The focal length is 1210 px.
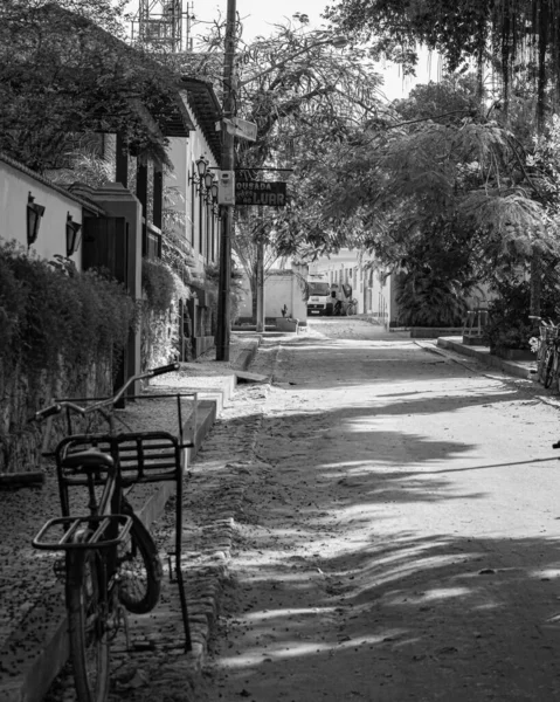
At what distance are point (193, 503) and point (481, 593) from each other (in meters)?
3.25

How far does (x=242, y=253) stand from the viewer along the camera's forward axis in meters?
44.7

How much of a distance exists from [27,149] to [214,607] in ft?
35.0

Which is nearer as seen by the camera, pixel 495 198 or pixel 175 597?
pixel 175 597

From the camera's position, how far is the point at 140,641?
5359 mm

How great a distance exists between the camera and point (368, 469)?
10.9 m

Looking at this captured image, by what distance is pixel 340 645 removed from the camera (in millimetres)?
5637

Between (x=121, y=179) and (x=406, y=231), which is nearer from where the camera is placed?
(x=121, y=179)

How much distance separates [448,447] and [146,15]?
65.7 feet

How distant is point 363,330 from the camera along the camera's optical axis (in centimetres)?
4994

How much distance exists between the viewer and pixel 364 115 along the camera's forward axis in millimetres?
32844

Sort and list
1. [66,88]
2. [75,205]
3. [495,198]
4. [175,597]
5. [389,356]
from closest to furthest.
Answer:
[175,597], [75,205], [66,88], [495,198], [389,356]

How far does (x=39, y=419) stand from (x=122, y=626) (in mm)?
904

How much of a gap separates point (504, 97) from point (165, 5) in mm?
24302

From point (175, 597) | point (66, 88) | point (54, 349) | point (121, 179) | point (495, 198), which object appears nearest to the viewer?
point (175, 597)

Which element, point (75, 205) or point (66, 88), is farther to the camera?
point (66, 88)

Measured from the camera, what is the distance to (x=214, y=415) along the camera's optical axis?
14.5m

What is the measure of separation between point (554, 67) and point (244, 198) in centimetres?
1625

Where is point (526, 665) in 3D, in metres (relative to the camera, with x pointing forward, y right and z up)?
(5.23, 1.06, -1.35)

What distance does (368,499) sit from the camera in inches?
368

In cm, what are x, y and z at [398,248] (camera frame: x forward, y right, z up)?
(3459, 337, 292)

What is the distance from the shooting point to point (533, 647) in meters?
5.48

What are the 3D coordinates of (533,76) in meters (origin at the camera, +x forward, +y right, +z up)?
(8.56, 1.79, 1.94)
